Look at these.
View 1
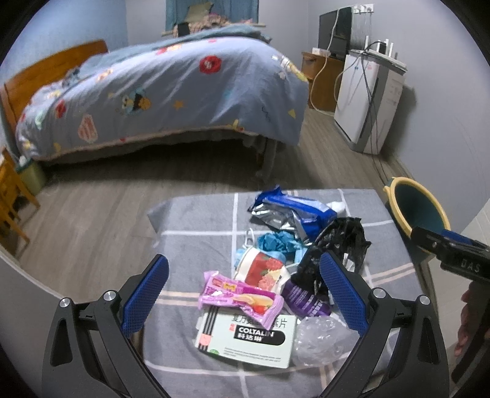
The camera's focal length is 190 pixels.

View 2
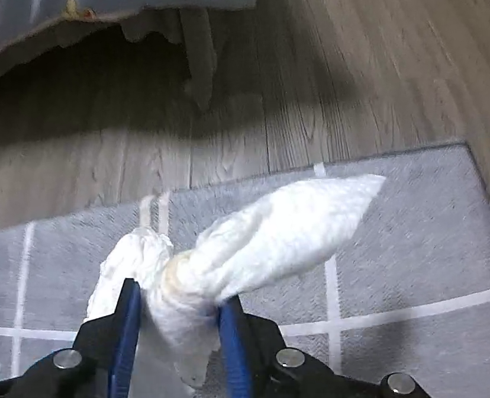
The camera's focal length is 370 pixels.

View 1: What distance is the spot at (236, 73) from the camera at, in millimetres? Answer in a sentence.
The distance between the lens and the spot at (236, 73) is 526 mm.

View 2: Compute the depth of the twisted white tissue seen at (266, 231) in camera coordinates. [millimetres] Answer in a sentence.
Measured from the camera, the twisted white tissue seen at (266, 231) is 121 mm away.

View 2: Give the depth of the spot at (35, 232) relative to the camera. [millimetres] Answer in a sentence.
The distance between the lens and the spot at (35, 232) is 282 mm.

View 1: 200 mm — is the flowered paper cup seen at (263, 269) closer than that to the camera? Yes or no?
No

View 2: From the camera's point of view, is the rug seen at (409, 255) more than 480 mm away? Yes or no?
No

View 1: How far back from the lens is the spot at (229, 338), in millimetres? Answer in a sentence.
The camera depth at the spot at (229, 338) is 197 mm.

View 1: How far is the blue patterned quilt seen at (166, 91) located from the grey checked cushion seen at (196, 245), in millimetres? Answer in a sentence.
The grey checked cushion seen at (196, 245) lies at a distance from the blue patterned quilt seen at (166, 91) of about 574 mm.

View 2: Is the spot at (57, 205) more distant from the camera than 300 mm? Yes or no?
Yes

